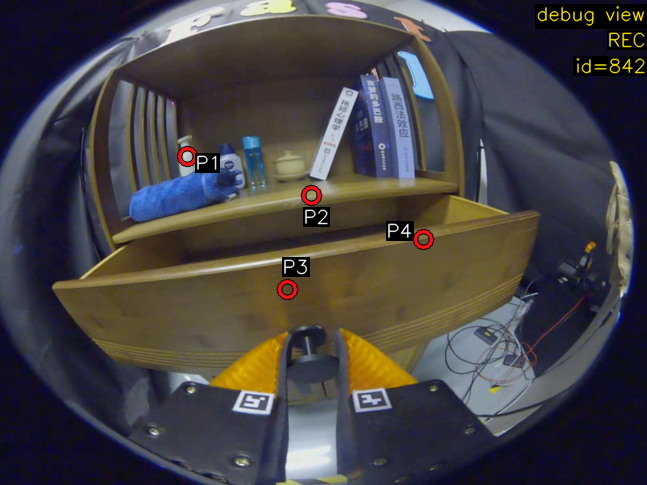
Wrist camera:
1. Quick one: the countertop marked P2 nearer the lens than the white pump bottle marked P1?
yes
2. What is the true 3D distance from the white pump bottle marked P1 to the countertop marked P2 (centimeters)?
37 centimeters
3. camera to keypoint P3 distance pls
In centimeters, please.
13 centimeters
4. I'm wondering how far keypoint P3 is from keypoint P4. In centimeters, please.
9 centimeters
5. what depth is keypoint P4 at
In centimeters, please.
13 centimeters
